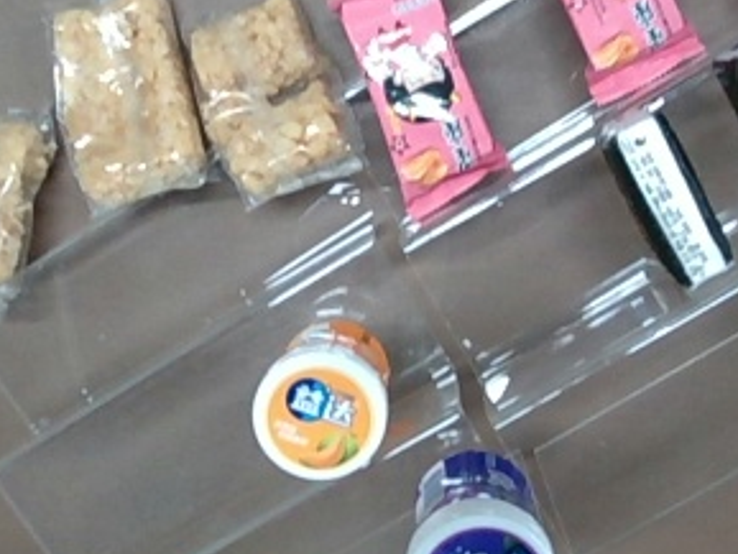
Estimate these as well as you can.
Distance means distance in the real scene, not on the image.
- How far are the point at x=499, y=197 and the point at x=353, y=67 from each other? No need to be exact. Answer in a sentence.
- As the crow flies, the point at x=499, y=197 to the point at x=353, y=67 is 11 cm.
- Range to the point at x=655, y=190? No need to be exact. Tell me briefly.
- The depth at the point at x=655, y=190 is 41 cm.
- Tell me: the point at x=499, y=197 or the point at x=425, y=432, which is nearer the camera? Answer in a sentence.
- Measured from the camera, the closer of the point at x=499, y=197 and the point at x=425, y=432 is the point at x=425, y=432.
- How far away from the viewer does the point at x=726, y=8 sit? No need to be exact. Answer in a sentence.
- From the lens, the point at x=726, y=8 is about 53 cm away.
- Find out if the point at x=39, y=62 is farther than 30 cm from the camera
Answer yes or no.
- Yes
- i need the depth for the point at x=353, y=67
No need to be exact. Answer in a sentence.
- The camera sees the point at x=353, y=67 at a depth of 54 cm.
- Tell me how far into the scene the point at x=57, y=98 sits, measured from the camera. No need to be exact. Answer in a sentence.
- Relative to the camera, the point at x=57, y=98 sits at a depth of 55 cm.
